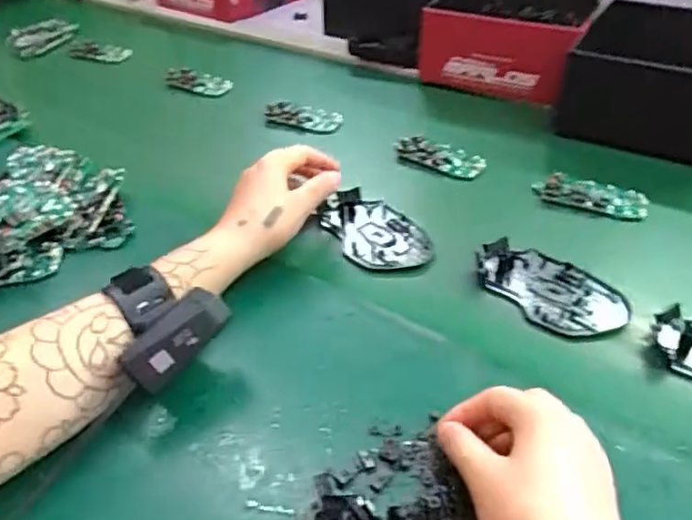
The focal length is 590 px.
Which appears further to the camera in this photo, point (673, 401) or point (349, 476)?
point (673, 401)

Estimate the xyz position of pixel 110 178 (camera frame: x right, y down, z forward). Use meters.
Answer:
(-0.227, -0.079, 0.559)

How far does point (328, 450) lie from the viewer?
14.14 inches

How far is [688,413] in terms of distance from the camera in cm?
38.1

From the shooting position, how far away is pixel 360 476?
34.4 cm

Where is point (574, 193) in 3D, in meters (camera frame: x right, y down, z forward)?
(0.212, -0.062, 0.552)

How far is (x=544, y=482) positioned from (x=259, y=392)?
195 millimetres

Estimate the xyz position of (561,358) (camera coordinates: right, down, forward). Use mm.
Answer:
(150, 68, 418)

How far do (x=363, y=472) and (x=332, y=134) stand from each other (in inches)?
16.92

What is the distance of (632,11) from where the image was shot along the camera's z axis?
27.61 inches

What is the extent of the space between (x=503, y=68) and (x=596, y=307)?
371 mm

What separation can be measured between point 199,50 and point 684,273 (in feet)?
2.512

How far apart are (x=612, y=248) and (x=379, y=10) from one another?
0.538 metres

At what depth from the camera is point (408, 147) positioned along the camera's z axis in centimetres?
61.7

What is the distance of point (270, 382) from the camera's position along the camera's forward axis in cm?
40.4

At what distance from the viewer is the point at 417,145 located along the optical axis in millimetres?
630

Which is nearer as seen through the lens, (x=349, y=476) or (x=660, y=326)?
(x=349, y=476)

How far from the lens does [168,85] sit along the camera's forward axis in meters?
0.775

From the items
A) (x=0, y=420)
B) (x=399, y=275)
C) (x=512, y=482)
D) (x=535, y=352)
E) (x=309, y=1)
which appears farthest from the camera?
(x=309, y=1)

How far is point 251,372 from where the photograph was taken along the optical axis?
1.346 feet

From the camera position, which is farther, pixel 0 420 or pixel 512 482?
pixel 0 420

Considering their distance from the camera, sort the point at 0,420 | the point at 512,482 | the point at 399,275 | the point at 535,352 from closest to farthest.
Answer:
the point at 512,482, the point at 0,420, the point at 535,352, the point at 399,275

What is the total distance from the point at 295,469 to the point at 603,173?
438mm
